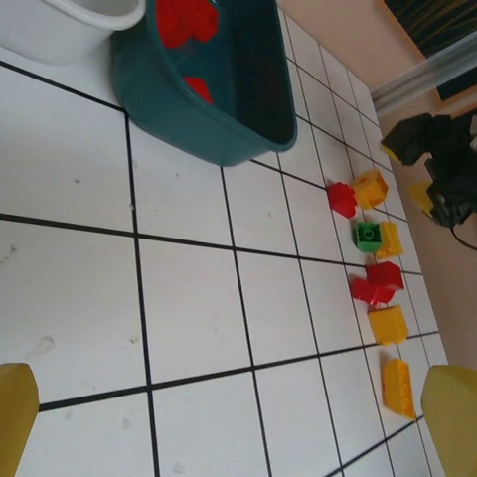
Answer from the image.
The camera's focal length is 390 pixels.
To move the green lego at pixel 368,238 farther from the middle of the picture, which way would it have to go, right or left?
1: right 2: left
1: right
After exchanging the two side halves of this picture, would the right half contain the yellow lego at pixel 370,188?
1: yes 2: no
2: no
